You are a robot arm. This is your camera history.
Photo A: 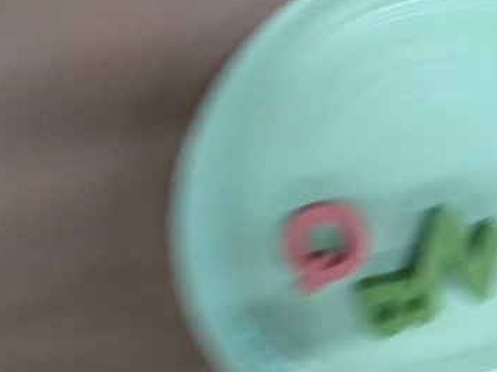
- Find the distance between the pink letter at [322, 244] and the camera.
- ~21.1 centimetres
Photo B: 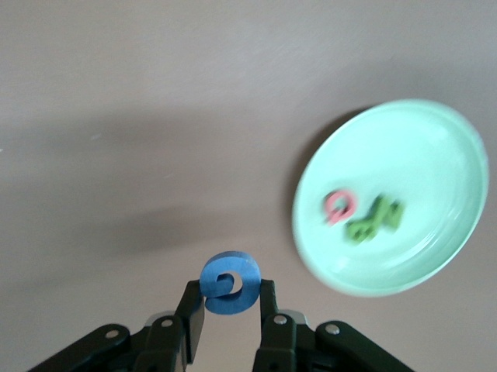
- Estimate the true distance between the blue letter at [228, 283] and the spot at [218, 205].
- ~14.6 centimetres
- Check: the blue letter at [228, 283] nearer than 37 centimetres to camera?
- yep
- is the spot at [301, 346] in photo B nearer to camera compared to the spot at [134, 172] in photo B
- yep
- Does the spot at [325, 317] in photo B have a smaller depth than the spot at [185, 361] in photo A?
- nope
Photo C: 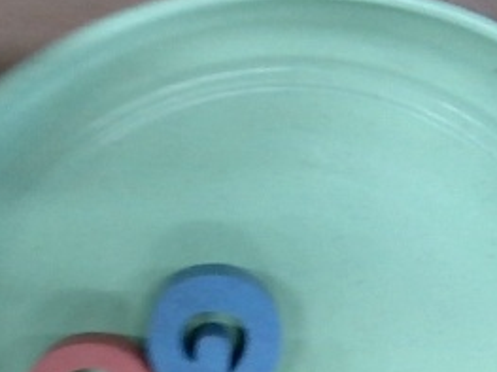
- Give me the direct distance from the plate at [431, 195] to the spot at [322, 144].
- ~2.9 centimetres
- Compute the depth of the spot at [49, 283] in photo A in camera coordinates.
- ~22.7 centimetres
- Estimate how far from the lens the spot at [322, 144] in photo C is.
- ~16.8 centimetres
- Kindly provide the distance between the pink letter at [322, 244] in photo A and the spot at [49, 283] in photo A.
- ~11.3 centimetres
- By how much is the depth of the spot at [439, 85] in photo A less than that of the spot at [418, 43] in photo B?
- 8.0 centimetres
